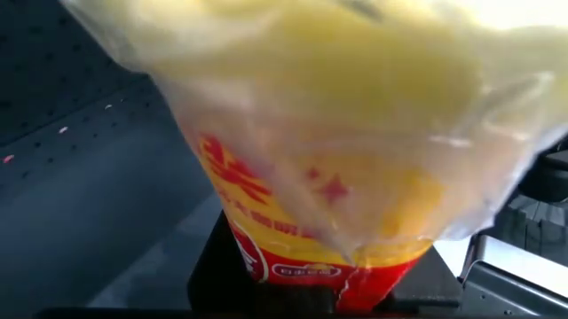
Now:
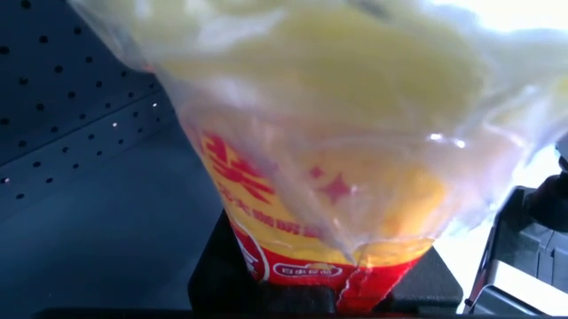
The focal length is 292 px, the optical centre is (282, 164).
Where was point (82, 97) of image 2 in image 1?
[71, 85]
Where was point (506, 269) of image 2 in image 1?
[495, 243]
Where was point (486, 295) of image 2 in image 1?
[477, 271]
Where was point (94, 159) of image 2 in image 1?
[87, 144]
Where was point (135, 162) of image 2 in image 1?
[126, 147]
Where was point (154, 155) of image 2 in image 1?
[144, 140]
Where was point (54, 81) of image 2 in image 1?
[44, 68]
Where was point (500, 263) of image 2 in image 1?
[488, 239]
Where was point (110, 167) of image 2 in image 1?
[102, 152]
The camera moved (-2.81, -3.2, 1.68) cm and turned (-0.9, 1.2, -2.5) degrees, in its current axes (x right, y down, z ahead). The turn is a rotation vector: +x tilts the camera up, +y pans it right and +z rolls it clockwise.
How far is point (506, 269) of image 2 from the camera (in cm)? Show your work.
Same point in image 1: (495, 243)
Lens distortion: small
Without the rotation = (495, 243) rotated by (0.9, -1.2, 2.5) degrees = (481, 246)
Shift in x = 481 - 506 = -25 px
Pixels from centre = 481 - 282 = 199 px
Depth = (focal length · move right - pixels from centre · move ahead) / shift = (292 · (-2.81) - 199 · 1.68) / (-25) = (-820.52 - 334.32) / (-25) = -1154.84 / (-25) = 46.2 cm
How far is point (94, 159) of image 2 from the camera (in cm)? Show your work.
Same point in image 1: (87, 144)
Lens distortion: small
Without the rotation = (87, 144) rotated by (0.9, -1.2, 2.5) degrees = (79, 130)
Shift in y = 130 - 159 = -29 px
Pixels from centre = 130 - 164 = -34 px
Depth = (focal length · move down - pixels from centre · move ahead) / shift = (292 · (-3.2) - (-34) · 1.68) / (-29) = (-934.4 - (-57.12)) / (-29) = -877.28 / (-29) = 30.3 cm
